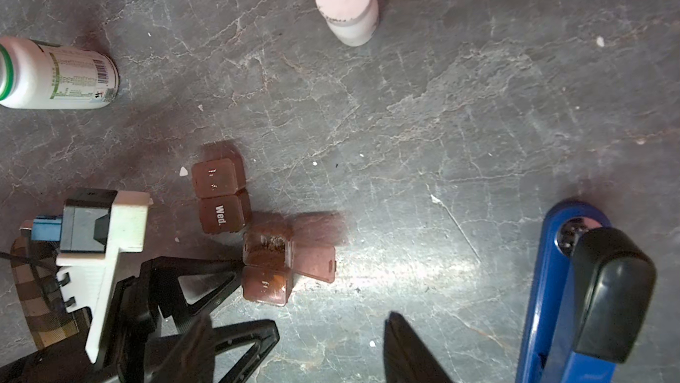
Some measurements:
**How far does the hand need to go straight ahead to be even with the small all-white bottle near (348, 3)?**
About 13.6 cm, forward only.

**need the TCP aimed at the small all-white bottle near (348, 3), camera frame up or down?**
I'd say up.

**In this picture, the small all-white bottle near (348, 3) is left of the gripper or right?**
Easy: right.

